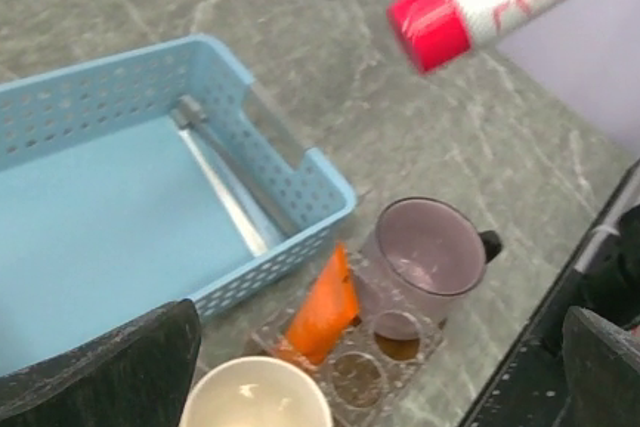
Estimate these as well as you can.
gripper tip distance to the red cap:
11.2 centimetres.
